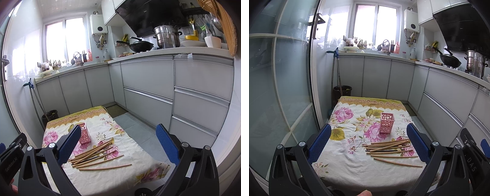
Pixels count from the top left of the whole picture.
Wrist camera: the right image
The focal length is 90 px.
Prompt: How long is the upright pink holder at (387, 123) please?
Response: 12.2cm

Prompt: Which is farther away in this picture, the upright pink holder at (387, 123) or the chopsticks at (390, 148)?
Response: The upright pink holder

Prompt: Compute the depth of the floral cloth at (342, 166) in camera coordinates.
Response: 29.3cm

